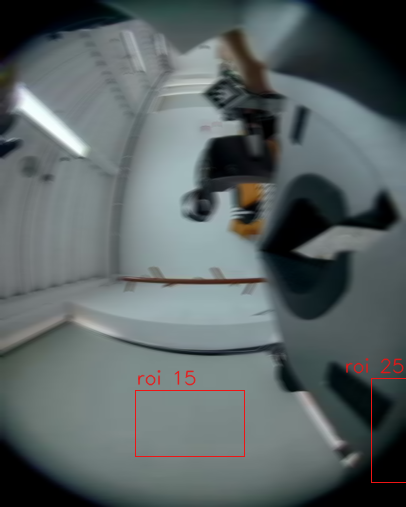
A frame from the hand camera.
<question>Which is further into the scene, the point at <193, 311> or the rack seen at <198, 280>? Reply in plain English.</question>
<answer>It's the point at <193, 311>.</answer>
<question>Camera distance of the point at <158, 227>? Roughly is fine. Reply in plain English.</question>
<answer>About 6ft from the camera.</answer>
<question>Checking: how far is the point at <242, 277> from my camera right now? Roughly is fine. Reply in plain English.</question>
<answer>About 6ft.</answer>
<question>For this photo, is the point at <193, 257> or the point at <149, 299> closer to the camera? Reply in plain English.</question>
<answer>The point at <149, 299>, by the look of it.</answer>
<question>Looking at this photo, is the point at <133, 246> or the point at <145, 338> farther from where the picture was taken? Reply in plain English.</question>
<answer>The point at <133, 246> is more distant.</answer>
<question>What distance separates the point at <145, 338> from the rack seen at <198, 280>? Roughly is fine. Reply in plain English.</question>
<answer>That's roughly 2ft.</answer>
